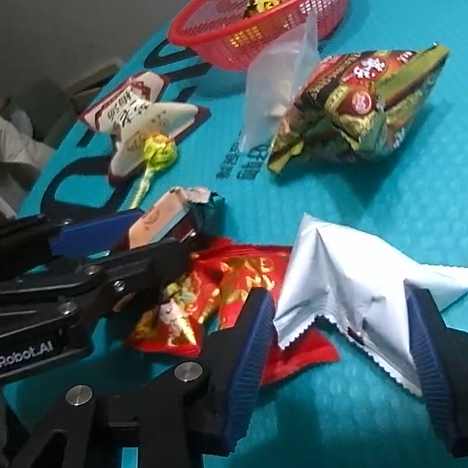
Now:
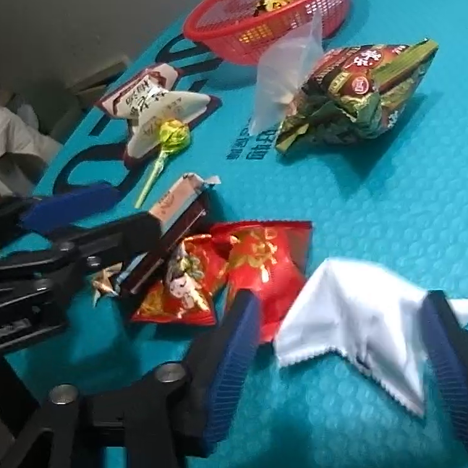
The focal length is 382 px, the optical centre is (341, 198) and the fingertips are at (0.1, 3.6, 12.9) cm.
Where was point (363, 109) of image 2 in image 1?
[366, 134]
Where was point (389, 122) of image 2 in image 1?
[395, 142]
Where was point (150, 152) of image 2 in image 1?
[135, 169]
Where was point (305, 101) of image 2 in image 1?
[298, 118]
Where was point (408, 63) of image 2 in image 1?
[416, 73]
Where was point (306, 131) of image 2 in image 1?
[302, 151]
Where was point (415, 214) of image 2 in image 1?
[426, 249]
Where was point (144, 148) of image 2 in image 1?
[128, 165]
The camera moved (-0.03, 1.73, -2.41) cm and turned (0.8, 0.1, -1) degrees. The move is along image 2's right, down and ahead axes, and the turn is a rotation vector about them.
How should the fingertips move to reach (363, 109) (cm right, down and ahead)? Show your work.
Same point in image 1: (366, 134)
Lens distortion: small
Without the rotation = (366, 134) rotated by (-0.8, -0.1, 1) degrees = (366, 140)
Parallax in y = 140 - 109 = 31 px
Pixels from centre = 140 - 198 = -58 px
Depth = (focal length * move down - pixels from centre * move ahead) / parallax = (382 * 1.73 - (-58) * (-2.41)) / 31 = (660.86 - 139.78) / 31 = 521.08 / 31 = 16.8 cm
Right of the camera = (x - centre x) * depth / focal length = (363 - 341) * 16.8 / 382 = 1.0 cm
Down from the camera = (y - centre y) * depth / focal length = (109 - 198) * 16.8 / 382 = -3.9 cm
Offset = (right, down, depth) - fingertips = (1.0, -3.9, 16.8) - (0.1, 3.6, 12.9) = (0.9, -7.5, 3.9) cm
Is that point where the fingertips would close? no
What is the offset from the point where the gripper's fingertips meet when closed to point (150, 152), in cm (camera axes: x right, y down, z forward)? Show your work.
Same point in image 1: (135, 169)
Lens distortion: too large to triangulate
Depth ≈ 29.0 cm
Right of the camera ≈ -16.0 cm
Down from the camera ≈ -3.8 cm
Offset = (right, down, depth) - fingertips = (-16.0, -3.8, 29.0) - (0.1, 3.6, 12.9) = (-16.1, -7.4, 16.1) cm
Is that point where the fingertips would close? no
